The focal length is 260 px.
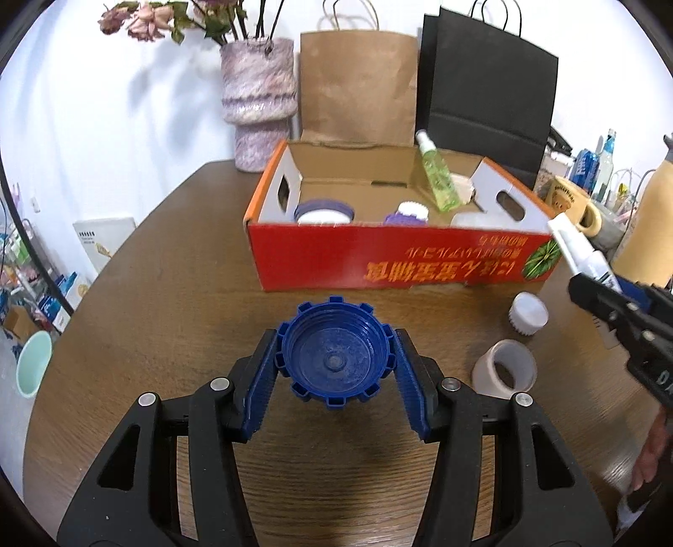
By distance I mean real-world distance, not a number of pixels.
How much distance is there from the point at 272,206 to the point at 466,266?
0.179 meters

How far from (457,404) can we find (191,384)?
16.6cm

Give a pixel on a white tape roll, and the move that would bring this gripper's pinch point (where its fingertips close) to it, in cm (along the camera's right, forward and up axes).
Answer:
(505, 370), offset (13.4, 2.8, -4.7)

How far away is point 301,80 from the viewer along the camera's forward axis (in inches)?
14.43

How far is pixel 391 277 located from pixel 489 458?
0.534ft

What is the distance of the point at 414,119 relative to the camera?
1.238ft

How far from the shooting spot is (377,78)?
34.0 cm

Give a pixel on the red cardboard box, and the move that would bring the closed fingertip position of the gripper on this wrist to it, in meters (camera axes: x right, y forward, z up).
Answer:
(400, 257), offset (0.050, 0.064, 0.042)

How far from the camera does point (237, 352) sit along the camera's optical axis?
17.1 centimetres

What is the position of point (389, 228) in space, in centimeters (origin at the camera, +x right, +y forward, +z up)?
(3.8, 17.4, 2.6)

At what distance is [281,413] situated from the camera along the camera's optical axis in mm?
140

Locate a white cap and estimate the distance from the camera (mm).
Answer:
(528, 314), 181 mm

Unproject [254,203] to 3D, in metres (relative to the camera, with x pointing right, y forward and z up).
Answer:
(-0.060, 0.186, 0.048)

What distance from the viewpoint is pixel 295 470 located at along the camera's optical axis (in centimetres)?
11.3

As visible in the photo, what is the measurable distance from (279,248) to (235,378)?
0.117m

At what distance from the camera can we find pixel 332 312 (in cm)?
12.3

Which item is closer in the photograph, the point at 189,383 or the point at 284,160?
the point at 189,383

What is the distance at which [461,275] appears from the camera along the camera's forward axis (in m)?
0.216

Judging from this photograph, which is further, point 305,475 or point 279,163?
point 279,163

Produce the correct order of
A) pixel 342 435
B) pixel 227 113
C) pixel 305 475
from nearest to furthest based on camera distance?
pixel 305 475
pixel 342 435
pixel 227 113

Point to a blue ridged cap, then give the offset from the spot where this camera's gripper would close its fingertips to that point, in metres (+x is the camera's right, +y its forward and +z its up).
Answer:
[337, 356], offset (0.001, -0.015, -0.007)
